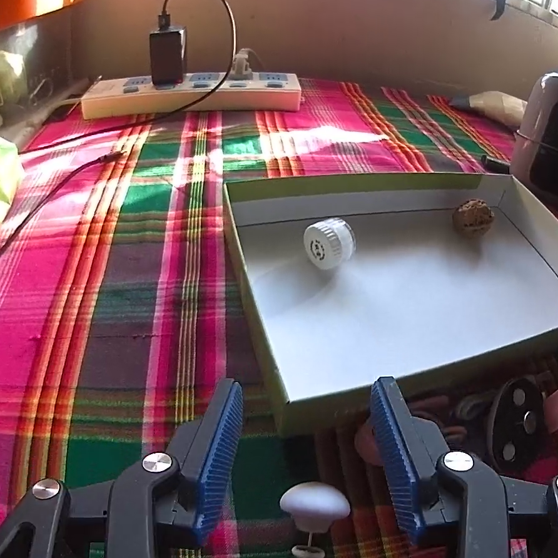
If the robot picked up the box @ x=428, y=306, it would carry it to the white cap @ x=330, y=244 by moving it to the left in the frame.
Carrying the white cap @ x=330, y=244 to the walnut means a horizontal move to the right in the frame.
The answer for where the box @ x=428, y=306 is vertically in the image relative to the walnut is down.
